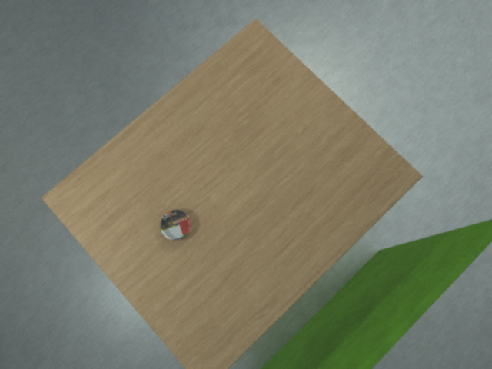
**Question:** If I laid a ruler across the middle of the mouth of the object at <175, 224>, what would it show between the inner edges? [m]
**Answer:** 0.068 meters

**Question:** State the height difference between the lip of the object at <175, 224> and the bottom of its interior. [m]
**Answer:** 0.013 meters

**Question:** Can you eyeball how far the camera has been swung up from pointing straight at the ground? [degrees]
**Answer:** 13°

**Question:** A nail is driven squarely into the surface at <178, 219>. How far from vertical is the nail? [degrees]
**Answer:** 0°

